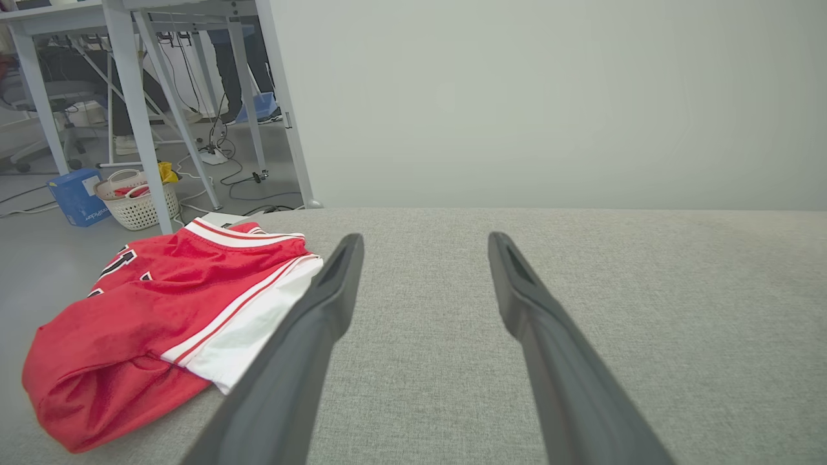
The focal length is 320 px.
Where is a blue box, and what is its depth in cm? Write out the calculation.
Location: (84, 208)
Edges: (71, 173), (89, 224)
Size in the image = √((89 − 71)² + (224 − 173)²) = 54 px
Physical size ≈ 20.8 cm
Distance = focal length × physical size / size in the image = 320 × 20.8 / 54 = 123.3 cm
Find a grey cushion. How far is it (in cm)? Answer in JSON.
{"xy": [690, 289], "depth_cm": 29.1}
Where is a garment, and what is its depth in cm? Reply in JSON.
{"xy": [170, 327], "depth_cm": 24.4}
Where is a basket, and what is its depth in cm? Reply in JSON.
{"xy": [133, 210], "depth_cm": 113.9}
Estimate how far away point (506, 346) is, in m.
0.251
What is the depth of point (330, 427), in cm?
20.9
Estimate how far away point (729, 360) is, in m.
0.227
